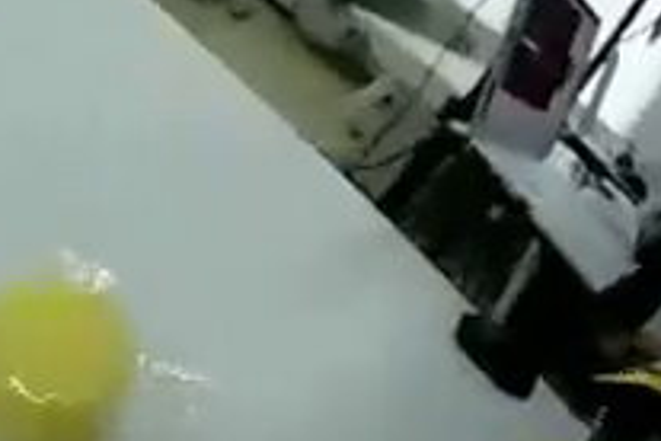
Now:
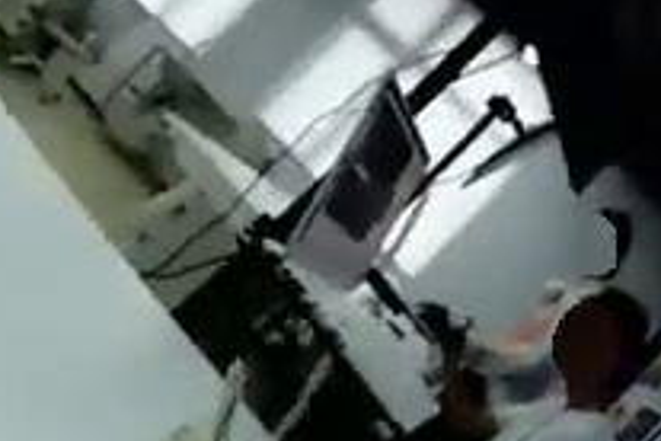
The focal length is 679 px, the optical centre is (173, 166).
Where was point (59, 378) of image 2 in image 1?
[270, 273]
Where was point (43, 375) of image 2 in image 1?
[255, 272]
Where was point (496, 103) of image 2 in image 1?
out of view
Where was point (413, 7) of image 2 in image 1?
out of view
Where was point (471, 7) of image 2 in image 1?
out of view
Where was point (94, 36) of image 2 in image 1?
out of view
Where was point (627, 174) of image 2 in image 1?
out of view
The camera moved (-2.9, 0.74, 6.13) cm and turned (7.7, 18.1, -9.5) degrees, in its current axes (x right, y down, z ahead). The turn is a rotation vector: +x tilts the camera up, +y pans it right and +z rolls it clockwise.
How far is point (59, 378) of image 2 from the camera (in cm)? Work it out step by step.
Same point in image 1: (270, 273)
Lens distortion: too large to triangulate
Depth by eye ≈ 41.1 cm
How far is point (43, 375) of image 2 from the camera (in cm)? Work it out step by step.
Same point in image 1: (255, 272)
Lens distortion: too large to triangulate
Depth by eye ≈ 40.0 cm
